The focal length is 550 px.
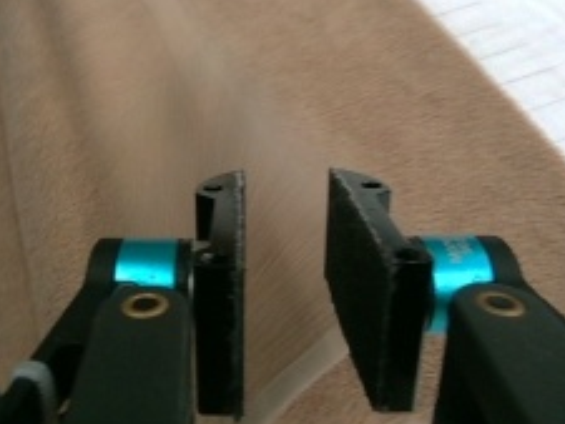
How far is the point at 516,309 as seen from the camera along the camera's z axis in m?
0.07

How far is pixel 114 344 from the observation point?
59 millimetres

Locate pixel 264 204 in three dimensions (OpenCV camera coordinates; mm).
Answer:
(-7, -3, 189)

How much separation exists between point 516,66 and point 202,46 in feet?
0.50

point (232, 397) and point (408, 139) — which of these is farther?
point (408, 139)

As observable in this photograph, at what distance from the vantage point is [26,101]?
9.01 inches

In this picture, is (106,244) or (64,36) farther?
(64,36)

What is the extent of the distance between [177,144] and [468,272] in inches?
6.10

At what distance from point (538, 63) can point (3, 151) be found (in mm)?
257

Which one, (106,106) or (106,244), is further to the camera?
(106,106)

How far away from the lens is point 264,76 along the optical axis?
256mm

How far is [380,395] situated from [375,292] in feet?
0.05

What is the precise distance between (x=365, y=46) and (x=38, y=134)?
0.525ft

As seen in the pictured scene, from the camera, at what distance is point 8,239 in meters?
0.20

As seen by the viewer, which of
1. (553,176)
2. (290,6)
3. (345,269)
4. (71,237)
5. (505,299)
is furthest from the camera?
(290,6)

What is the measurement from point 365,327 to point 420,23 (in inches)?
9.20

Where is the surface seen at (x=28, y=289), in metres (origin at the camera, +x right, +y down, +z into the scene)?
(-0.093, 0.029, 0.192)

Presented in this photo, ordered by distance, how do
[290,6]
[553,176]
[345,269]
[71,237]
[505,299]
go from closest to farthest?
[505,299] < [345,269] < [71,237] < [553,176] < [290,6]

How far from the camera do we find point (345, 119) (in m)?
0.24

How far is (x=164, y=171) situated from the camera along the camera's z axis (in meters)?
0.21

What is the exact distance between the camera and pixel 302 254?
0.574ft

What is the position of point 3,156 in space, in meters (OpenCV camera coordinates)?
(-0.124, -0.024, 0.231)

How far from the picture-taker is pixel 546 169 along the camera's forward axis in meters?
0.23
